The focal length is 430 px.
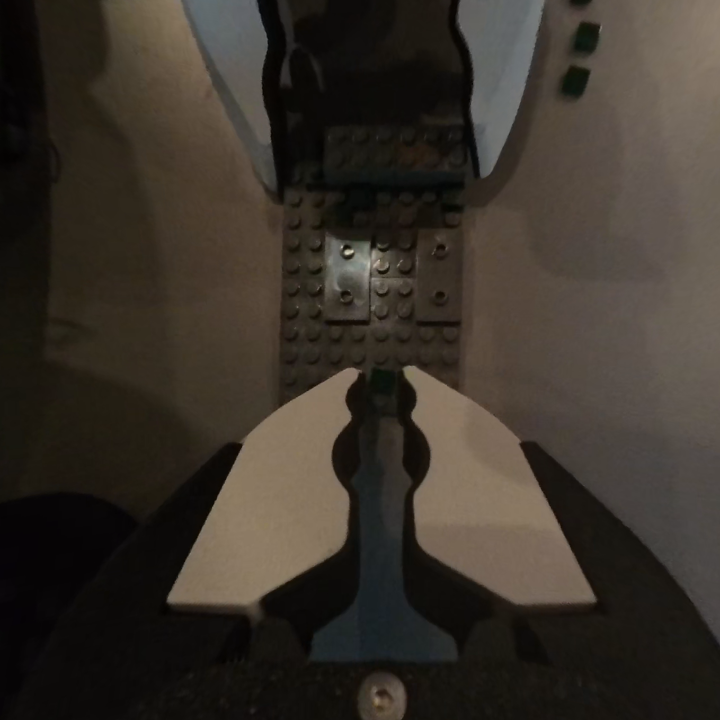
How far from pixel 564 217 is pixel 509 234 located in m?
0.02

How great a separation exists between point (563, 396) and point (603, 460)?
0.03 m

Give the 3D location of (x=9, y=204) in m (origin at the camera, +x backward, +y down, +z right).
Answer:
(-0.181, -0.059, -0.136)

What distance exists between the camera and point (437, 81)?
17.2 centimetres

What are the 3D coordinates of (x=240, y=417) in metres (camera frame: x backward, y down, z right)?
(-0.156, 0.022, -0.043)

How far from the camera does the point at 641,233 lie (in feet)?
0.50

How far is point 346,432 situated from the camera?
0.322 feet

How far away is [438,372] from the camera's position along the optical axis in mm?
150

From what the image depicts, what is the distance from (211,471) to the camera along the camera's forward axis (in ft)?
0.29

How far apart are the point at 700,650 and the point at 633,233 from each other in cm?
14.2

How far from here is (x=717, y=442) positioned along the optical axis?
5.40 inches

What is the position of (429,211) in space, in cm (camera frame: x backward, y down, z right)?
(-15.5, -5.1, 2.5)

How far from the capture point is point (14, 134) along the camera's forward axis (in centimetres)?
17.9

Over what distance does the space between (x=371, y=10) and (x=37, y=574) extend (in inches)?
9.18

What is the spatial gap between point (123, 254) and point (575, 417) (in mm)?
178

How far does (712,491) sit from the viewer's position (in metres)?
0.13

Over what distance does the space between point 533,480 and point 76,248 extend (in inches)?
7.20

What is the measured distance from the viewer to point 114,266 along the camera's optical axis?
17.2 centimetres
